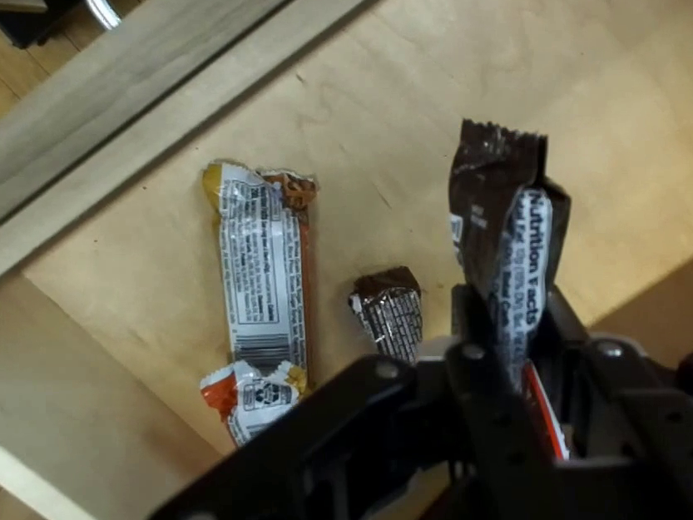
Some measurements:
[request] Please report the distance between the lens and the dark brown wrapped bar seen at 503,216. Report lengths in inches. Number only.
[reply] 5.2
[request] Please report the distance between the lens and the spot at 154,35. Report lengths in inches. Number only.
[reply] 6.5
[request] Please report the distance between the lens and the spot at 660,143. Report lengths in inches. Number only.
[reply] 11.7
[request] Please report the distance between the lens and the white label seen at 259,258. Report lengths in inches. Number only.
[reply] 11.0
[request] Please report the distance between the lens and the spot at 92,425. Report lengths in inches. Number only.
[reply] 11.0
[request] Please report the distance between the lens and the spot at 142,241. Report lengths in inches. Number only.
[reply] 11.8
